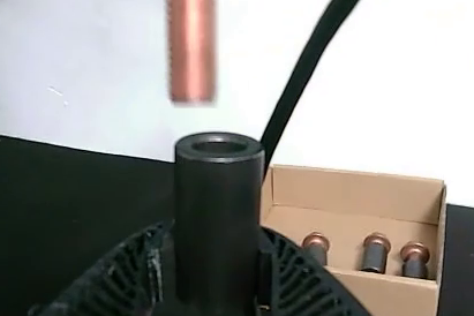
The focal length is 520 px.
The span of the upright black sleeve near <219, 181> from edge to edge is 2.0cm.
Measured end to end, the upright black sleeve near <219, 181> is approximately 4.3cm.
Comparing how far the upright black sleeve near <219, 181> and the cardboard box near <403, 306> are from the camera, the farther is the cardboard box.
